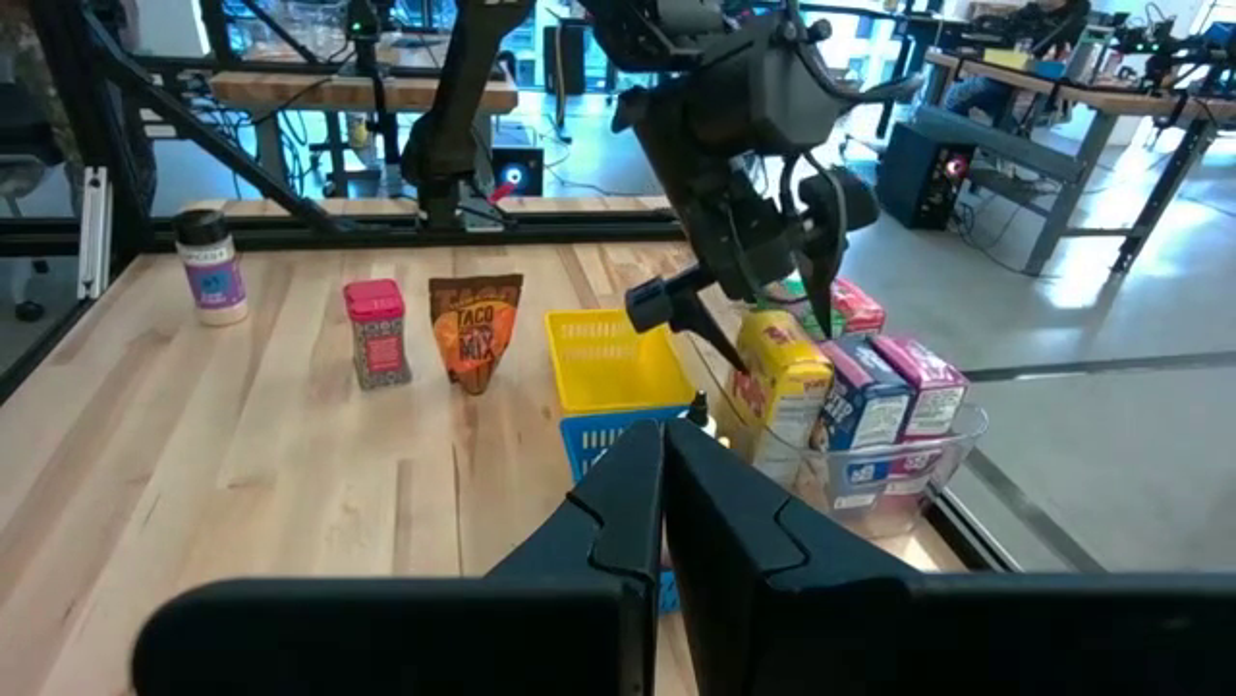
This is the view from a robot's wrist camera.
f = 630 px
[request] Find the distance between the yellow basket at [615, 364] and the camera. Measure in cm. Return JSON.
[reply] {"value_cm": 63.0}
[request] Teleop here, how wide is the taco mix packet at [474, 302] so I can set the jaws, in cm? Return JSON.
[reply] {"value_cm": 6.8}
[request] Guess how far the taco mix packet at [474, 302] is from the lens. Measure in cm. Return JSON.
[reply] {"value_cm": 54.5}
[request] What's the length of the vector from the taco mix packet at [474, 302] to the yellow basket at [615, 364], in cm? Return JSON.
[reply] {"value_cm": 15.8}
